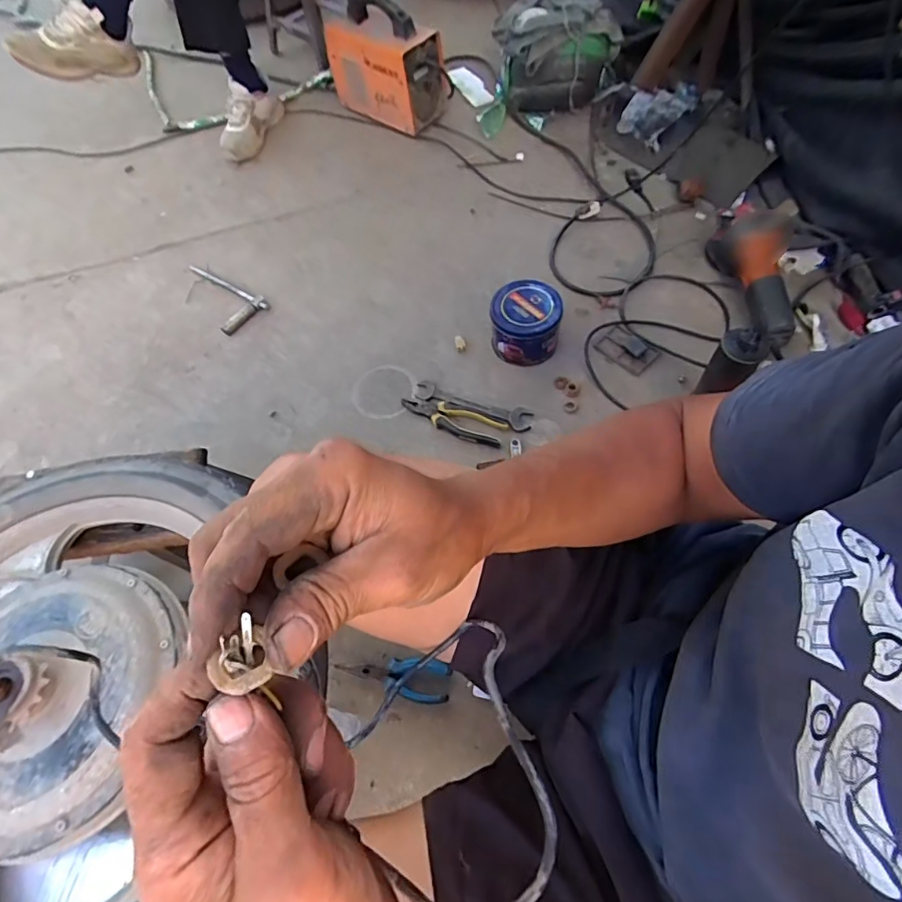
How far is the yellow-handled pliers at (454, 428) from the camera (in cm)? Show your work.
Edge pixels: (402, 400), (501, 446)
Real size across the view ≈ 19.5 cm
Size in the image = √((501 − 402)² + (446 − 400)²) = 109 px
Focal length ≈ 510 px
Depth = focal length × real size ÷ size in the image = 510 × 19.5 ÷ 109 = 91.2 cm
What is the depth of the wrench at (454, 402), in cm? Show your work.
Edge pixels: (413, 391), (531, 423)
Real size across the view ≈ 22.0 cm
Size in the image = √((531 − 413)² + (423 − 391)²) = 122 px
Depth = focal length × real size ÷ size in the image = 510 × 22.0 ÷ 122 = 92.0 cm
